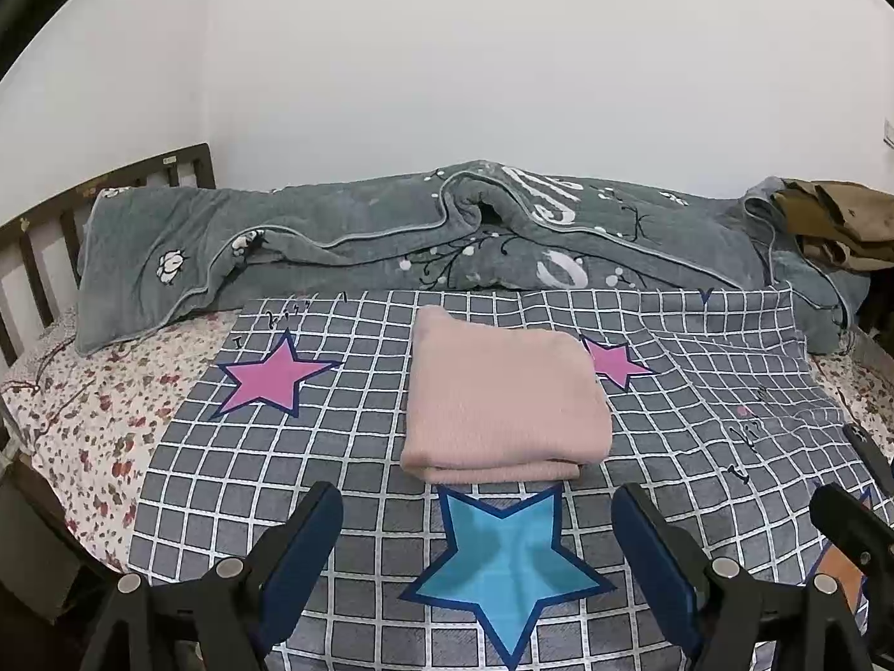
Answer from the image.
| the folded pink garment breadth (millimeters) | 195 |
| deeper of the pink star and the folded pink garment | pink star |
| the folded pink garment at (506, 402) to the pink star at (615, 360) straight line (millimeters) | 248 |
